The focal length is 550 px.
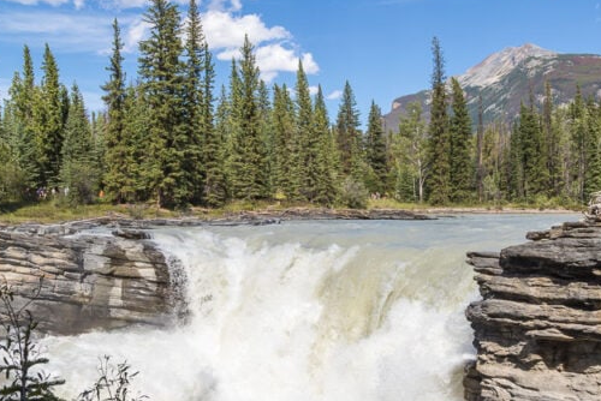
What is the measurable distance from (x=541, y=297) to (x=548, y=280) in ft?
1.07

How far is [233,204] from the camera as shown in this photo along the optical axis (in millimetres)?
45492

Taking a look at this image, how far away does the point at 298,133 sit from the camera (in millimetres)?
54734

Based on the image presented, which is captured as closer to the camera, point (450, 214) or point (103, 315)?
point (103, 315)

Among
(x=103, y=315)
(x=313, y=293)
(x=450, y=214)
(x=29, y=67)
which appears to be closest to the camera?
(x=313, y=293)

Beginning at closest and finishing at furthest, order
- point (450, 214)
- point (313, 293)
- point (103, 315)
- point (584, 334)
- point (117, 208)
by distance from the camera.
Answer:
point (584, 334), point (313, 293), point (103, 315), point (117, 208), point (450, 214)

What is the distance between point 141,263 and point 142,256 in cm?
24

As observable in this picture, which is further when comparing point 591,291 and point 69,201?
point 69,201

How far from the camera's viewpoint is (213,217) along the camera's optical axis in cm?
3869

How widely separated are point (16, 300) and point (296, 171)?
115 feet

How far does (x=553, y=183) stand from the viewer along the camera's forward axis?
62551mm

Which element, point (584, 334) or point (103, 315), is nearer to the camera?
point (584, 334)

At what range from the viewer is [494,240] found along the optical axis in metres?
19.1

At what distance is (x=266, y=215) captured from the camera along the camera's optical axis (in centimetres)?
4044

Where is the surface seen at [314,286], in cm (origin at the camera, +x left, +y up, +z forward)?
(-42, -249, 1585)

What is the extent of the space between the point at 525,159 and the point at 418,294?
55.4m

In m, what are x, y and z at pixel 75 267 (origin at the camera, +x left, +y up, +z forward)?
(7.36, -2.22, 18.73)

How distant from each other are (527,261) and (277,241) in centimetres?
1204

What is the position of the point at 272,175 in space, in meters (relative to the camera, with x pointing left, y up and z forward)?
(2.74, 2.41, 56.25)

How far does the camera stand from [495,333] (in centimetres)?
956

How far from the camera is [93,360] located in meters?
15.8

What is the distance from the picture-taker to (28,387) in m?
3.88

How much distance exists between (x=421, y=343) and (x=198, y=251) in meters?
9.90
